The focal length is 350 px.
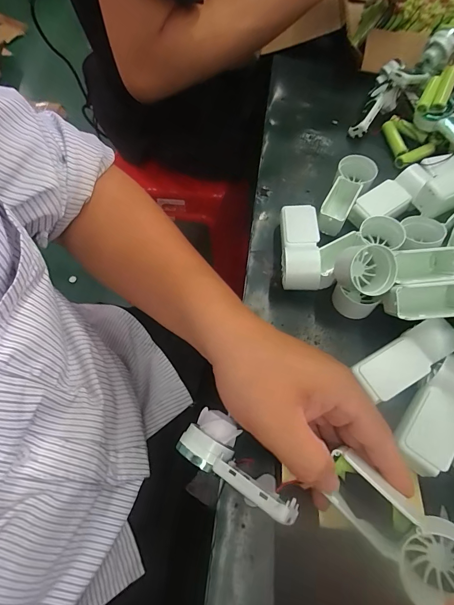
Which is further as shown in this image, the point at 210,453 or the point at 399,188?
the point at 399,188

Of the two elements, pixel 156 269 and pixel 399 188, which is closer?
pixel 156 269

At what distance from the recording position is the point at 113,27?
0.369 metres

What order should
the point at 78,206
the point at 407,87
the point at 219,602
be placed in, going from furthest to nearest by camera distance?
the point at 407,87 > the point at 78,206 > the point at 219,602

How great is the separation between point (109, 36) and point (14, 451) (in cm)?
42.6

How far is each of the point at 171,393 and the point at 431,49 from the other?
523 mm

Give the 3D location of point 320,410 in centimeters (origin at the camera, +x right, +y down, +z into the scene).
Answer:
(5.4, 6.2, 20.2)

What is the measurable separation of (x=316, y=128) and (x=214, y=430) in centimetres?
37.8

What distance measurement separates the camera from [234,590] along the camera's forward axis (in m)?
0.232

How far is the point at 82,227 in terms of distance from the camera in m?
0.291

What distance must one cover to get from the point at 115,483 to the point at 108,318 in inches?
8.19

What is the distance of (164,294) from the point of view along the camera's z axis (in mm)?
252

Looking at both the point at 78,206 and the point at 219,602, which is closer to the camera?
the point at 219,602

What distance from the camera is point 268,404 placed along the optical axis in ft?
0.607

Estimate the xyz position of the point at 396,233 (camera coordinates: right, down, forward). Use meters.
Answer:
(0.157, -0.064, 0.317)

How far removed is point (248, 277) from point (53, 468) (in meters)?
0.220

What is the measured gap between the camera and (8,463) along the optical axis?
0.751ft

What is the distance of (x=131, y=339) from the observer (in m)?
0.432

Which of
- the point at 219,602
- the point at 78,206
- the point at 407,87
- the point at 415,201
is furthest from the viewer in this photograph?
the point at 407,87

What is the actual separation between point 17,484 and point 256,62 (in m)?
0.569

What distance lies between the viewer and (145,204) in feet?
0.983

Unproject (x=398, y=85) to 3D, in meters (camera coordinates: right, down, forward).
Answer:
(0.205, -0.259, 0.400)

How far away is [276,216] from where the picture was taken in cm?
36.4
